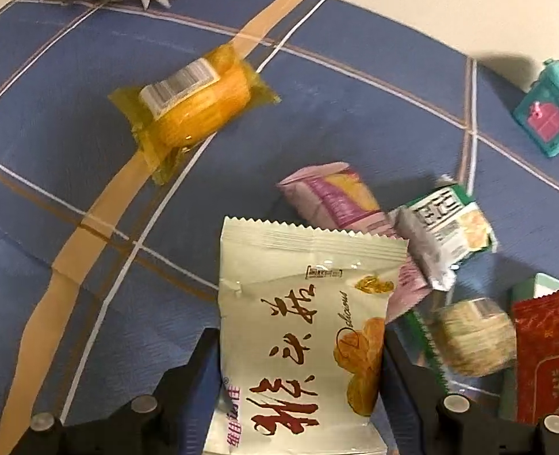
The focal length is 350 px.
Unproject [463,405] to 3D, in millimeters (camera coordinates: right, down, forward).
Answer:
(44, 42, 69)

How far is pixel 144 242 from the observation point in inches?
8.11

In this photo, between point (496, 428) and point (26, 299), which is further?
point (26, 299)

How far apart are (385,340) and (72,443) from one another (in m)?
0.095

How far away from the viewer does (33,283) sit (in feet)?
0.603

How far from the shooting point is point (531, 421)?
107 millimetres

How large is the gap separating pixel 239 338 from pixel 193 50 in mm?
278

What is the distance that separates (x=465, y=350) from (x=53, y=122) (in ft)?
1.103

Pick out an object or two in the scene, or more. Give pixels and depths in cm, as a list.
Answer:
- cream foil cake packet (303,347): 10.2 cm

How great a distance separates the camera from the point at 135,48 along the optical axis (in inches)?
11.29

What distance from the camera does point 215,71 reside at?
21.9cm

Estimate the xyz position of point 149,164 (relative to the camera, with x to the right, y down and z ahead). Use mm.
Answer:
(-85, -42, 218)

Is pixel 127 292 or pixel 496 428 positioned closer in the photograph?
pixel 496 428

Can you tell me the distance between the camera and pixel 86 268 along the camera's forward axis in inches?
7.60

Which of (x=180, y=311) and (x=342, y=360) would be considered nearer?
(x=342, y=360)

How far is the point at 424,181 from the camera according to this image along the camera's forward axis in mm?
254

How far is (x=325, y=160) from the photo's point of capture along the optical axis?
249 millimetres

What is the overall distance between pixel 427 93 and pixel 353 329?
284 mm
